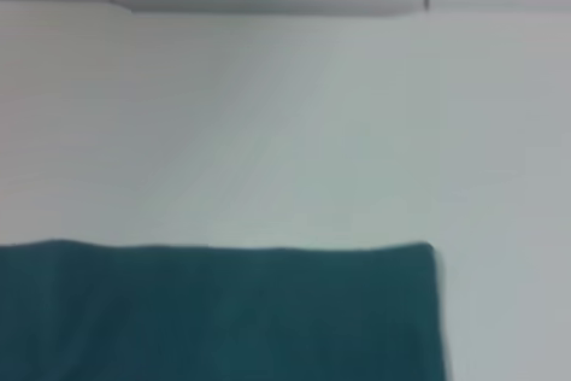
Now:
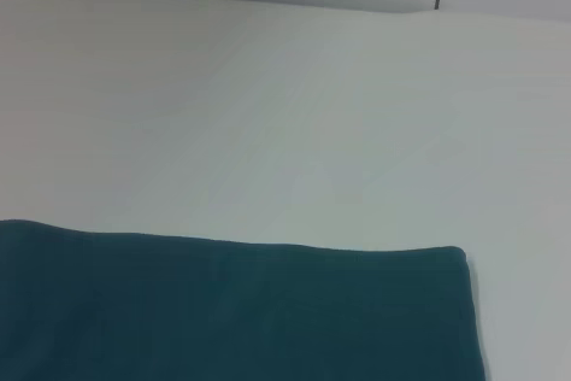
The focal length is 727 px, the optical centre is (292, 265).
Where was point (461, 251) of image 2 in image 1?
[430, 246]
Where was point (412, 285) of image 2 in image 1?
[387, 278]
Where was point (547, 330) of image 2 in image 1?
[501, 312]
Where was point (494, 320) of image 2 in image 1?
[456, 305]
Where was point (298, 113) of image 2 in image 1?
[294, 123]
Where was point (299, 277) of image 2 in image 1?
[291, 277]
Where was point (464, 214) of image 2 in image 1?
[437, 210]
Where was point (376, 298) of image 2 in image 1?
[356, 292]
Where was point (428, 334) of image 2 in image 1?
[398, 321]
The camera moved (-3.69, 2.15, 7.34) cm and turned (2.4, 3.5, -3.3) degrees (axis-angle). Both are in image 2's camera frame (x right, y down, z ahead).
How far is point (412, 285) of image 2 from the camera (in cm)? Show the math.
In image 1: (387, 278)
Lens distortion: small
Without the rotation = (387, 278) rotated by (-2.4, -3.5, 3.3) degrees = (341, 312)
Shift in x = 341 − 412 = -71 px
Pixels from centre = 341 − 292 = 49 px
Depth = (focal length × move right − pixels from centre × move ahead) ÷ shift = (727 × (-3.69) − 49 × 7.34) ÷ (-71) = (-2682.63 − 359.66) ÷ (-71) = -3042.29 ÷ (-71) = 42.8 cm
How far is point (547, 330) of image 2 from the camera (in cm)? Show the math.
In image 1: (501, 312)
Lens distortion: small
Without the rotation = (501, 312) rotated by (-2.4, -3.5, 3.3) degrees = (451, 352)
Shift in x = 451 − 547 = -96 px
Pixels from centre = 451 − 292 = 159 px
Depth = (focal length × move right − pixels from centre × move ahead) ÷ shift = (727 × (-3.69) − 159 × 7.34) ÷ (-96) = (-2682.63 − 1167.06) ÷ (-96) = -3849.69 ÷ (-96) = 40.1 cm
